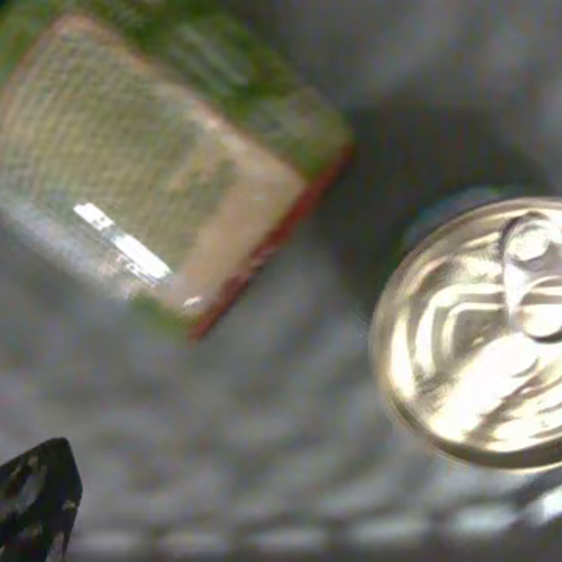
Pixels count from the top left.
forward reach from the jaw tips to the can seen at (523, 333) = 3.7 centimeters.
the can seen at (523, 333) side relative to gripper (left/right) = Right.
